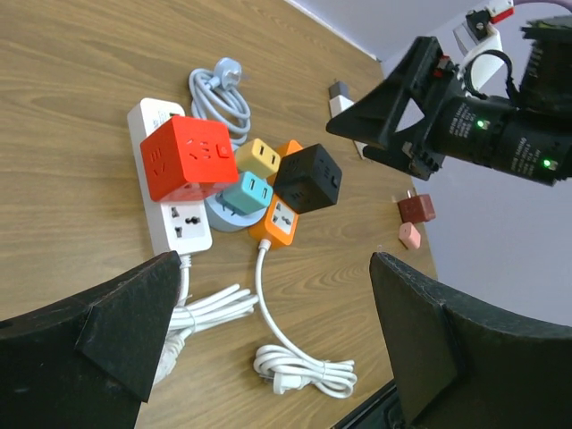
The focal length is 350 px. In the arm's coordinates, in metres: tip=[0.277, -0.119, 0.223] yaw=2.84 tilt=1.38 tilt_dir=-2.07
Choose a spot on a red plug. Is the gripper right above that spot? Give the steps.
Red plug: at (188, 155)
Spot straight below the gripper: (100, 314)
Offset right in the picture ≈ 0.016 m
Offset up in the picture ≈ 0.120 m
Picture right, in the arm's axes = (cos(yaw), sin(yaw)) = (cos(2.84), sin(2.84)) = (-0.955, 0.297)
Picture up, in the arm's axes = (-sin(yaw), cos(yaw)) = (-0.297, -0.955)
Move = offset right × picture right + offset up × picture up = 0.016 × (-0.955, 0.297) + 0.120 × (-0.297, -0.955) = (-0.051, -0.110) m
Target = tip + move = (0.277, -0.119) + (-0.051, -0.110) = (0.226, -0.229) m
Length of the move = √((-0.051)² + (-0.110)²) = 0.121 m
Lined up (within 0.02 m)? 0.121 ≥ 0.02, so no
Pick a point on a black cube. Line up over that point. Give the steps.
Black cube: at (308, 178)
Spot straight below the gripper: (100, 314)
Offset right in the picture ≈ 0.164 m
Offset up in the picture ≈ 0.158 m
Picture right, in the arm's axes = (cos(yaw), sin(yaw)) = (cos(2.84), sin(2.84)) = (-0.955, 0.297)
Picture up, in the arm's axes = (-sin(yaw), cos(yaw)) = (-0.297, -0.955)
Move = offset right × picture right + offset up × picture up = 0.164 × (-0.955, 0.297) + 0.158 × (-0.297, -0.955) = (-0.204, -0.102) m
Target = tip + move = (0.277, -0.119) + (-0.204, -0.102) = (0.073, -0.221) m
Length of the move = √((-0.204)² + (-0.102)²) = 0.228 m
Lined up already (within 0.02 m)? 0.228 ≥ 0.02, so no
